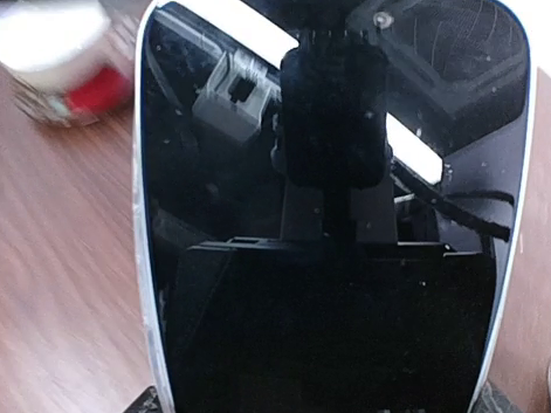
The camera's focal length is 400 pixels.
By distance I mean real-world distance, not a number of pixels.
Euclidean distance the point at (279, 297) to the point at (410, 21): 5.5 centimeters
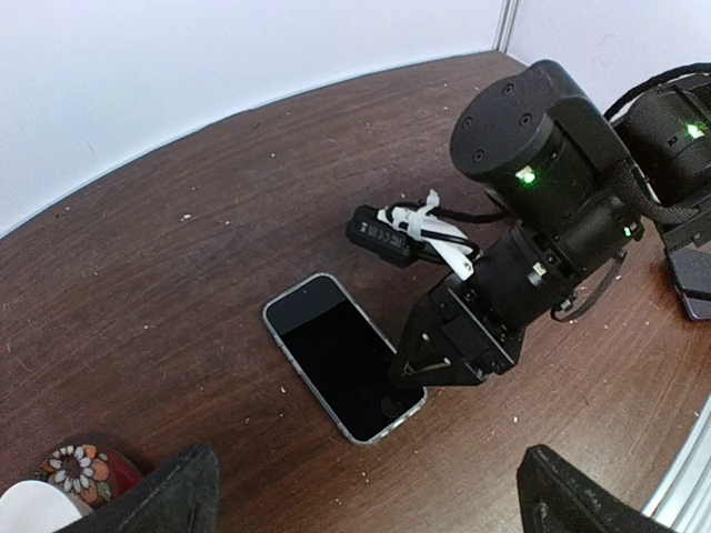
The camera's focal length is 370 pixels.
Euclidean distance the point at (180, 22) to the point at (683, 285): 73.2 centimeters
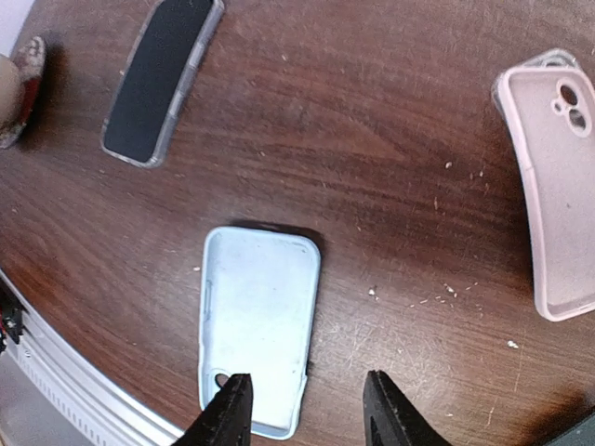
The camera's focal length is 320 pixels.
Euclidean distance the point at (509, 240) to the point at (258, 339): 17.6 centimeters
